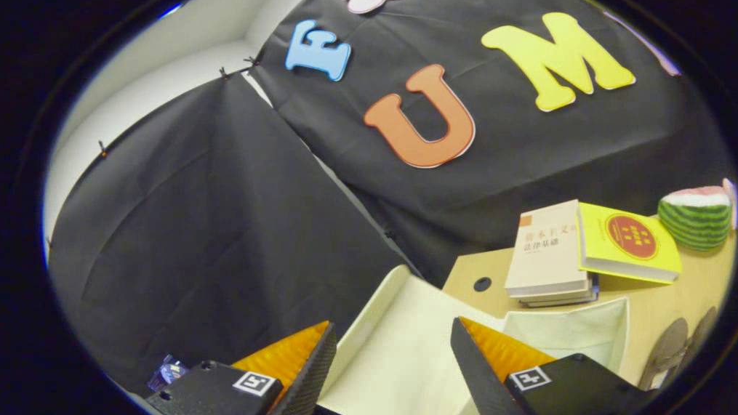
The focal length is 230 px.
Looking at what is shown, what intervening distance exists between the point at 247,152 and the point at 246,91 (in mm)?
414

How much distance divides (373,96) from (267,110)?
0.50m

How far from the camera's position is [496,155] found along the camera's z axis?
0.57 metres

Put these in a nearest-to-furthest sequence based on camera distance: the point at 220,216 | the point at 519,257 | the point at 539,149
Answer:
1. the point at 519,257
2. the point at 539,149
3. the point at 220,216

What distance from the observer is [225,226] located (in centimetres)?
66.6

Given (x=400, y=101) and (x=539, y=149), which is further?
(x=400, y=101)

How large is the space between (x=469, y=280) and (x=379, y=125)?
25.28 inches

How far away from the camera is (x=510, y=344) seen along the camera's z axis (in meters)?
0.08

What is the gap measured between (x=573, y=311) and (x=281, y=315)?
77.0cm

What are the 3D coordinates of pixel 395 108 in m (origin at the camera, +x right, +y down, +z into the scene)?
(0.076, -0.356, 0.668)

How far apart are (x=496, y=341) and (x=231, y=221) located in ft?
2.61

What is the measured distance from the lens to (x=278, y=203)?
30.80 inches

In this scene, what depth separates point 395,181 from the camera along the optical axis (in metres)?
0.82

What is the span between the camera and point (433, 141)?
662 mm

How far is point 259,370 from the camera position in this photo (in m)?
0.07

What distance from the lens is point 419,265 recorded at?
100.8 cm

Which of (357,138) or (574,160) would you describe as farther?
(357,138)

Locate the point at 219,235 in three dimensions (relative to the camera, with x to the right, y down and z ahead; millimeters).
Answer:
(-494, 93, 646)

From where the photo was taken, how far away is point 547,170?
48.5cm

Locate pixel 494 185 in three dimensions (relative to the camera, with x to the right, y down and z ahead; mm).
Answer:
(363, -80, 611)

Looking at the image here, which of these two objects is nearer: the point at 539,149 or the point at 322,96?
the point at 539,149

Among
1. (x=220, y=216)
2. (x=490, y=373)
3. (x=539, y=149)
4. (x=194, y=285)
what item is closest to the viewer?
(x=490, y=373)

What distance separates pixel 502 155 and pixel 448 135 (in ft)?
0.55
